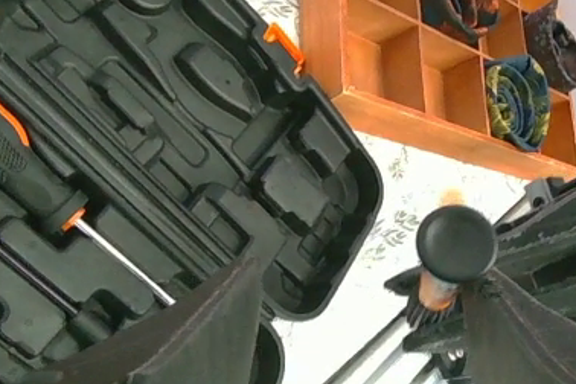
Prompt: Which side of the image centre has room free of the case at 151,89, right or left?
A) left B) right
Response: B

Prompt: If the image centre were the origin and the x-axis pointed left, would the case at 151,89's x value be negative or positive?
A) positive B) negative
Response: A

